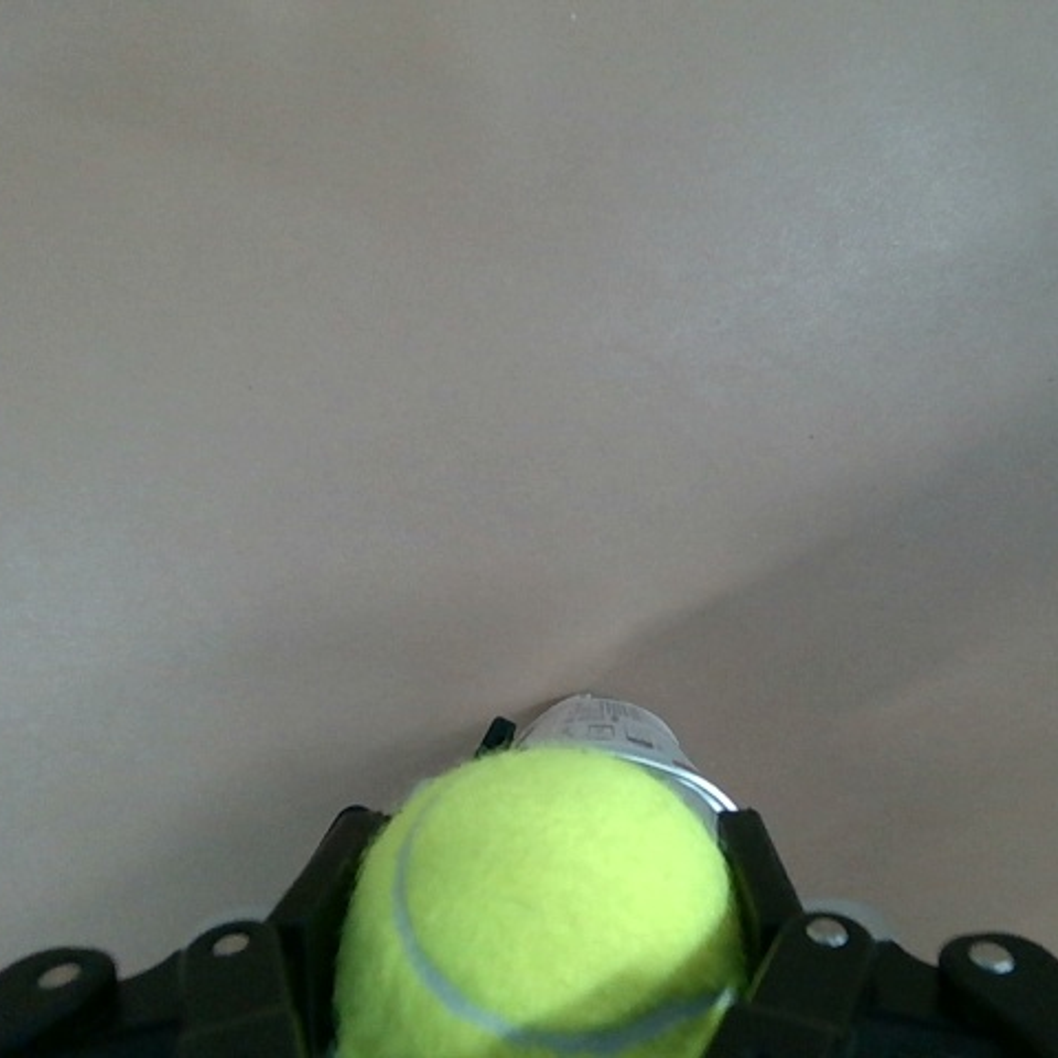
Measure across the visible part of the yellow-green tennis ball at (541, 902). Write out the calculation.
Actual size ≈ 5.6 cm
Opposite edges: (351, 902), (732, 902)
Size in the image = 732 − 351 = 381 px
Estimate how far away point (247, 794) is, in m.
0.366
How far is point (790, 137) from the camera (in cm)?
35.7
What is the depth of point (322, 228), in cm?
35.0
